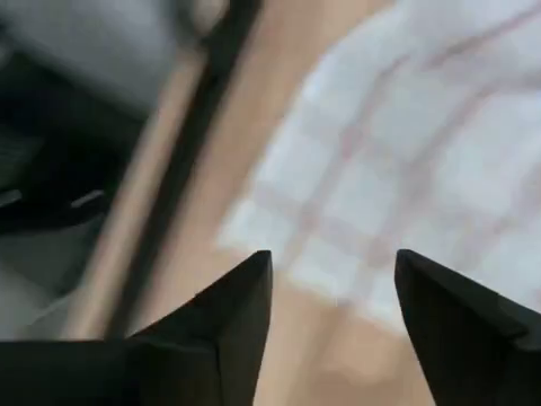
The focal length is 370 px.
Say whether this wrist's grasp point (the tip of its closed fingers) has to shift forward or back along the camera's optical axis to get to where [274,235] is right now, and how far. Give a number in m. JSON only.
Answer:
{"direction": "forward", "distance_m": 0.166}

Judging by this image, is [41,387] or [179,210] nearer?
[41,387]

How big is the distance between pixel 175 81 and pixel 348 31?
0.14 meters

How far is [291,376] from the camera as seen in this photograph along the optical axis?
0.878ft

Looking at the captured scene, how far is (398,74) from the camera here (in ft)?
0.92

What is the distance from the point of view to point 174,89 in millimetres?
283

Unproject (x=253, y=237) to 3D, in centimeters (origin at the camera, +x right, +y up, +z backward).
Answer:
(-1.2, -2.6, -27.5)

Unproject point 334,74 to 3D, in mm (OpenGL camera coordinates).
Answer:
(50, 100, -282)

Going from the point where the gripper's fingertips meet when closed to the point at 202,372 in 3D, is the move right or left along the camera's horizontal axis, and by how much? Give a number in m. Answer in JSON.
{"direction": "left", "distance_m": 0.030}

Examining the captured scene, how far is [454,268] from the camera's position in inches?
10.47

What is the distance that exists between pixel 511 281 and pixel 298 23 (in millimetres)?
260

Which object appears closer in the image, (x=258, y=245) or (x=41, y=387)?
(x=41, y=387)

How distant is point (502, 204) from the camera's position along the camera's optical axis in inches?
10.52

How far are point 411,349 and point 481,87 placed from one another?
0.696 feet

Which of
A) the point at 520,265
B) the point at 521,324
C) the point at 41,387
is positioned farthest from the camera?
the point at 520,265

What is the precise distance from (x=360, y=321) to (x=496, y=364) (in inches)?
8.72

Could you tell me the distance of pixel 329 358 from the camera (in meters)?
0.27

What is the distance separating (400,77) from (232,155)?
0.14 m

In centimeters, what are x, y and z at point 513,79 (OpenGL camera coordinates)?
(19.4, 9.9, -27.4)

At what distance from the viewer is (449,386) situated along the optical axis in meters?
0.07

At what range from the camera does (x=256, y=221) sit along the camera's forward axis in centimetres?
27.5

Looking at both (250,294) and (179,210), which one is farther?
(179,210)

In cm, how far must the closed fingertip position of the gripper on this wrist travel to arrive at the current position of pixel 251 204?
17.2

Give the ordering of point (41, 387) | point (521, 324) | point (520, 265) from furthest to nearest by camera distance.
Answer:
point (520, 265)
point (521, 324)
point (41, 387)

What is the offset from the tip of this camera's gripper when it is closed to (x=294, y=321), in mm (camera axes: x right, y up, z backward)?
(-2, -68, -162)

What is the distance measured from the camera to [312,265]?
0.892ft
